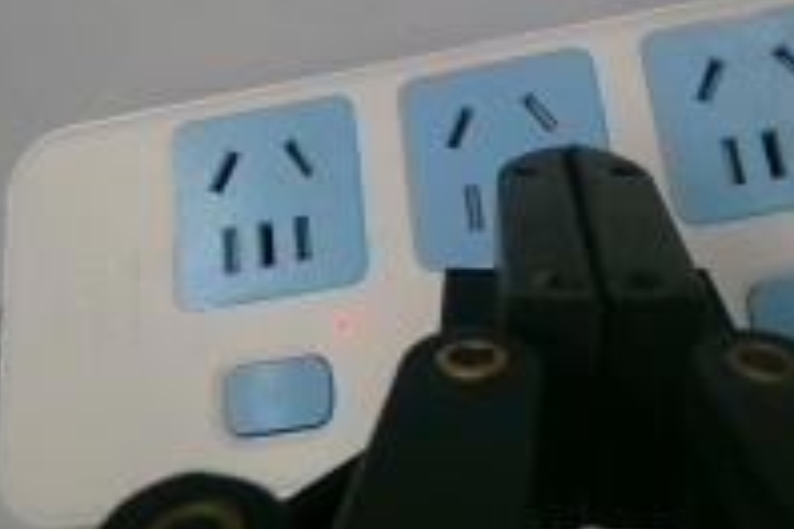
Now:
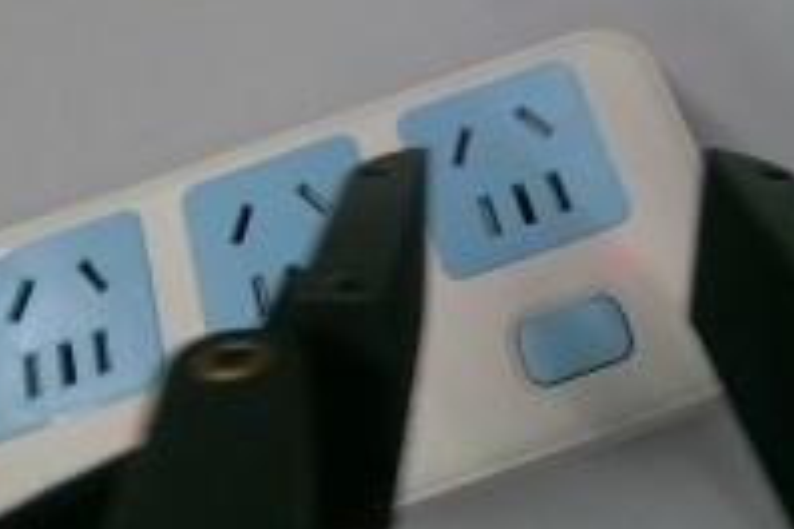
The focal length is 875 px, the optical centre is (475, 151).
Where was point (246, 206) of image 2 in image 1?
[466, 109]
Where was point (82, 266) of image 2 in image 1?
[288, 146]
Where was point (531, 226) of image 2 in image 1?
[778, 180]
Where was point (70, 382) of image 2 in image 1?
[268, 263]
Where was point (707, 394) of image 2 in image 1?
out of view
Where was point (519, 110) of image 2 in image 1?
[778, 49]
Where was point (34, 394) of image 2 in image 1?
[231, 269]
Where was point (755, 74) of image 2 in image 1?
out of view
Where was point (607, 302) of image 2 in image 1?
out of view
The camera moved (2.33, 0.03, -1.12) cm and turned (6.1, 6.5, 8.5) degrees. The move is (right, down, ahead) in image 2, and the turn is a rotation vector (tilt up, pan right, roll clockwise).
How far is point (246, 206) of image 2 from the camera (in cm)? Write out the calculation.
Same point in image 1: (466, 109)
Lens distortion: small
Without the rotation = (466, 109) rotated by (-6.1, -6.5, -8.5) degrees = (367, 211)
Parallax in x = 367 - 246 = 121 px
Pixels from centre = 367 - 475 = -108 px
Depth = (focal length * move right - pixels from centre * move ahead) / parallax = (875 * 2.33 - (-108) * (-1.12)) / 121 = (2038.75 - 120.96) / 121 = 1917.79 / 121 = 15.8 cm
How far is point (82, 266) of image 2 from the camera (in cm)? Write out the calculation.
Same point in image 1: (288, 146)
Lens distortion: small
Without the rotation = (288, 146) rotated by (-6.1, -6.5, -8.5) degrees = (188, 277)
Parallax in x = 188 - 82 = 106 px
Pixels from centre = 188 - 475 = -287 px
Depth = (focal length * move right - pixels from centre * move ahead) / parallax = (875 * 2.33 - (-287) * (-1.12)) / 106 = (2038.75 - 321.44) / 106 = 1717.31 / 106 = 16.2 cm
